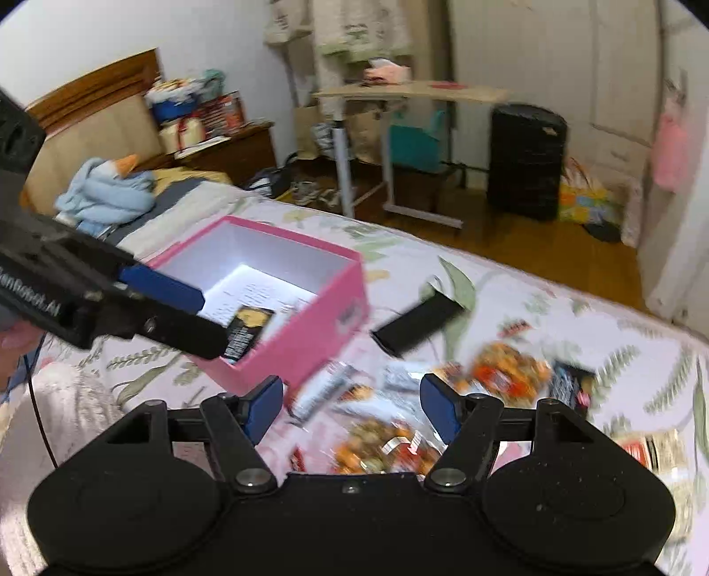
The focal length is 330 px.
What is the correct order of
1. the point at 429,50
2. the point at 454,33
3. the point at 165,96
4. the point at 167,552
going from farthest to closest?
the point at 429,50 → the point at 454,33 → the point at 165,96 → the point at 167,552

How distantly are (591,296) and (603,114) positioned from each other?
0.92 metres

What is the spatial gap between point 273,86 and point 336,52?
0.67 metres

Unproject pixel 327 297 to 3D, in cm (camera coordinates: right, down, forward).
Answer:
(-2.5, -1.3, 36.1)

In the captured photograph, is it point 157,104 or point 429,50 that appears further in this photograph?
point 429,50

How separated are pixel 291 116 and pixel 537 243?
1.59 meters

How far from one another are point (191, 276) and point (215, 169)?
0.92 metres

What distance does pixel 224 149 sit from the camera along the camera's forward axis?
1201 millimetres

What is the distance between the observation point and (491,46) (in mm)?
1087

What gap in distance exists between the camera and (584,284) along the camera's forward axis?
1077 mm

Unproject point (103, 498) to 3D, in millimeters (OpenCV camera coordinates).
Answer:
(-46, 35, 40)

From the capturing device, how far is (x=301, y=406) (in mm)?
344

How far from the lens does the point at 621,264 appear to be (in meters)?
1.12

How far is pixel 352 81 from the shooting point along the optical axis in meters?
1.38

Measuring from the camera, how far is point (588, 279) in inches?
42.90

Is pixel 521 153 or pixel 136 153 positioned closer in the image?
pixel 136 153

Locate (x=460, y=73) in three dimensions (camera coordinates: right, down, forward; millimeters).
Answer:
(539, -1159, 1256)

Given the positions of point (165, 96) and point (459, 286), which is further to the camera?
point (165, 96)

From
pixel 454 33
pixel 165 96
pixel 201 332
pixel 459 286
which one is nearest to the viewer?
pixel 201 332

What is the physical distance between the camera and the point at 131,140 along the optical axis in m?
1.03

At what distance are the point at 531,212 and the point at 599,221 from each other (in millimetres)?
414

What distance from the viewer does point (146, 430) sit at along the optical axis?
2.78 inches

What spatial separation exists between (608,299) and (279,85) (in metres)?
2.05
